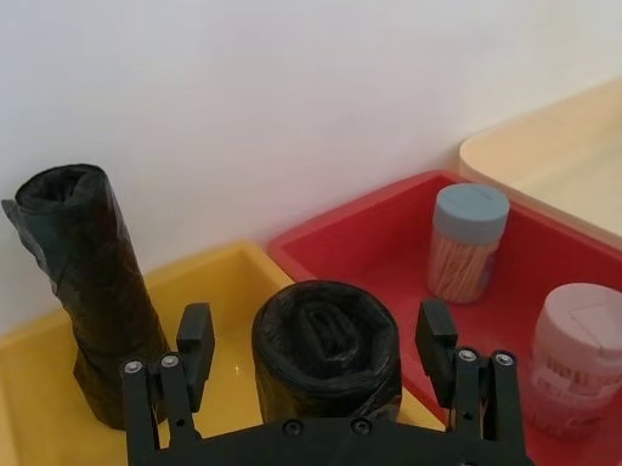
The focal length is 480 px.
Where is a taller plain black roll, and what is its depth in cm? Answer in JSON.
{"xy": [83, 289], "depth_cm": 24.3}
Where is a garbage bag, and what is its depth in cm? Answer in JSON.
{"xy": [327, 346], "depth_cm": 13.6}
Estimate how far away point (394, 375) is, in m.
0.133
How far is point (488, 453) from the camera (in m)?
0.118
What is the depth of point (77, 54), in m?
0.228
